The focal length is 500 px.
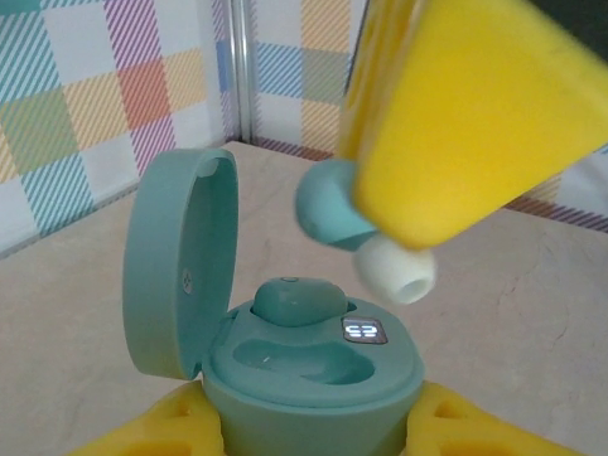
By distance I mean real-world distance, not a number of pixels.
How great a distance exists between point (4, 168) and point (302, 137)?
0.490 meters

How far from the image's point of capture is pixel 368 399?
2.84 inches

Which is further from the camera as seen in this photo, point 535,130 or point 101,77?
point 101,77

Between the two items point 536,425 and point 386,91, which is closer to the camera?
point 386,91

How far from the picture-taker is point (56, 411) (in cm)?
40.1

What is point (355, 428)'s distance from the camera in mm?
71

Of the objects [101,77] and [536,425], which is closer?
[536,425]

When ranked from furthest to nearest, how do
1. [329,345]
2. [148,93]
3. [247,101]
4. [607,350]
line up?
[247,101], [148,93], [607,350], [329,345]

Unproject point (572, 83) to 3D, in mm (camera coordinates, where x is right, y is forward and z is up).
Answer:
(34, 62, 18)

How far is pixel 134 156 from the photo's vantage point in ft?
2.459

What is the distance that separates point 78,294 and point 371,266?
52.0 cm

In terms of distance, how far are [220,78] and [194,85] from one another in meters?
0.067

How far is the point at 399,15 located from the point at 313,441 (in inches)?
2.64

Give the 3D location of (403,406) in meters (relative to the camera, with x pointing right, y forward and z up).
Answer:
(0.015, 0.074, -0.027)

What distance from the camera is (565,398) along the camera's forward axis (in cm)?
40.8

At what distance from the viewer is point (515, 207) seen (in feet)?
2.487

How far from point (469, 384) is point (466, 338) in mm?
59

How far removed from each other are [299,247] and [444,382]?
0.247 meters

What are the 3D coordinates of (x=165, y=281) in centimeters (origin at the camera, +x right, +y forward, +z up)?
(-1.9, 6.7, -0.7)

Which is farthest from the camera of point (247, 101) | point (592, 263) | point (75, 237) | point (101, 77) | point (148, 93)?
point (247, 101)

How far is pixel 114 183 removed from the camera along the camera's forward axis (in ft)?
2.391

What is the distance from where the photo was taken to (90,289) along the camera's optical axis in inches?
21.20

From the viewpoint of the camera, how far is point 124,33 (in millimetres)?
683
